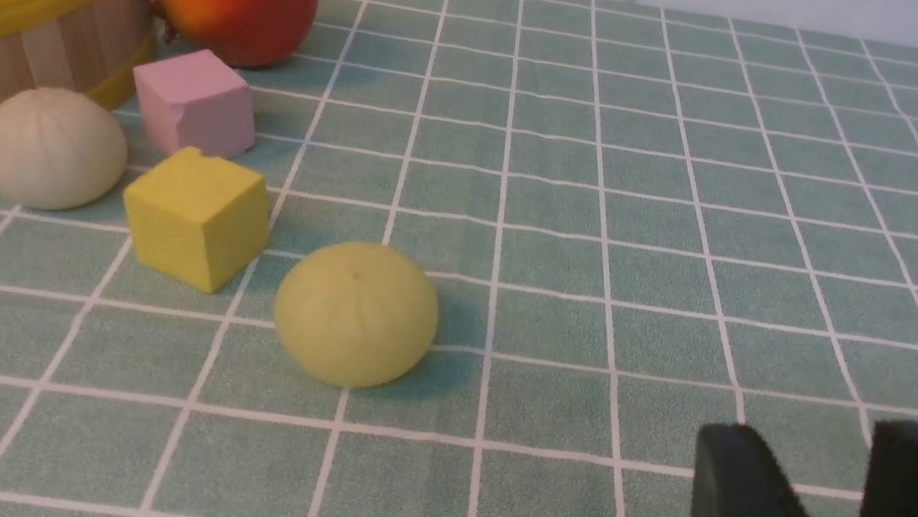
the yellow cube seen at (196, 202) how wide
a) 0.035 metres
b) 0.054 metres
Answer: b
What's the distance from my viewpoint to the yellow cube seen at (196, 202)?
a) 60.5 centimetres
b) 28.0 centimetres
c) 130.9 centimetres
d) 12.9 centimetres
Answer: b
